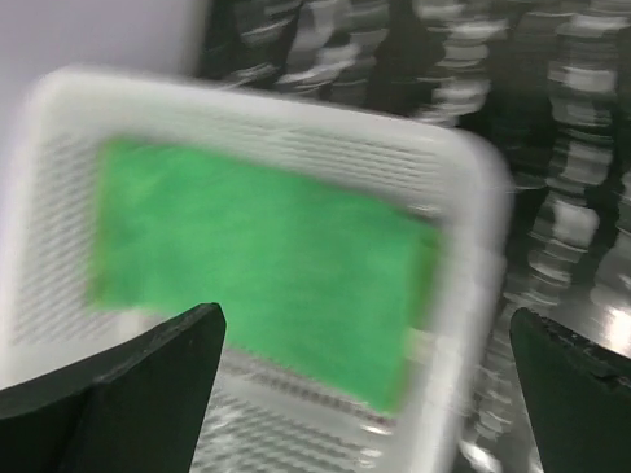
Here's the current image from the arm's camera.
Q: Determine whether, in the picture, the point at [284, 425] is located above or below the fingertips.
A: In the picture, the point at [284, 425] is below the fingertips.
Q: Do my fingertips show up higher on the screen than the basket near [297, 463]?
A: Yes.
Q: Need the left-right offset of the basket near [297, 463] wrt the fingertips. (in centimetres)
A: Centering the tool tip on the basket calls for a sideways translation of 5.3 cm to the left.
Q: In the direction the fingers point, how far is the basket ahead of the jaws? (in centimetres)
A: The approach-axis offset between the TCP and the basket is 4.0 cm.
